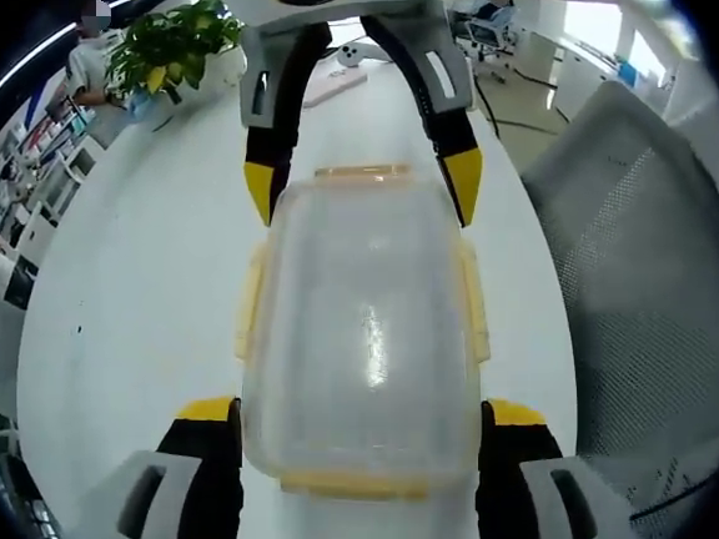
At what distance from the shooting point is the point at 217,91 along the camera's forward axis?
17.87 inches

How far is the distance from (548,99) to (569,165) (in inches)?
129.75

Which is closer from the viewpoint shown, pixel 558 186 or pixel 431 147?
pixel 558 186

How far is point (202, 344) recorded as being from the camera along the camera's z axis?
0.191 meters

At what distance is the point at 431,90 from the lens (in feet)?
0.340

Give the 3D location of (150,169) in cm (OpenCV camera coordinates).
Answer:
(-40.5, -20.0, 36.5)

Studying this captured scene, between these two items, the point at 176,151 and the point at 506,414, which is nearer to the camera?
the point at 506,414

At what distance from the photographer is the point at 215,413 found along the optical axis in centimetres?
8.2

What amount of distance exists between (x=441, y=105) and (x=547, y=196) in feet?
0.673

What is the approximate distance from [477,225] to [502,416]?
180 mm

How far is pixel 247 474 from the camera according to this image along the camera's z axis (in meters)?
0.138

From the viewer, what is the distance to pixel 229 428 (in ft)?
0.246

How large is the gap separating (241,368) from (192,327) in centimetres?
6.7

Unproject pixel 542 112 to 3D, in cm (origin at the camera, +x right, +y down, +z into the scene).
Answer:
(180.4, -158.9, 180.8)

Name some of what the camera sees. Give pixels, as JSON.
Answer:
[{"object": "clear plastic container", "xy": [362, 333]}, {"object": "potted plant", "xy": [169, 53]}, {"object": "grey mesh chair", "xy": [649, 271]}, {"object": "white table", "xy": [131, 283]}]

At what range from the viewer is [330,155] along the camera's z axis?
28.5 cm

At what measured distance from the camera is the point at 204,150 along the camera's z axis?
34.5 cm

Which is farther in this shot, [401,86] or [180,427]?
[401,86]
